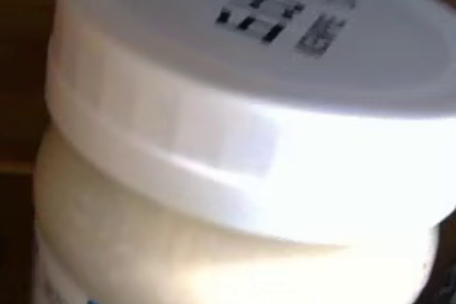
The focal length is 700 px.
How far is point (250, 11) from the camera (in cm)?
8.1
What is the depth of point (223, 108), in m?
0.066
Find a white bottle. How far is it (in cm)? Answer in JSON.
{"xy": [273, 114], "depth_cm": 6.5}
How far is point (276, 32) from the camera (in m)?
0.076
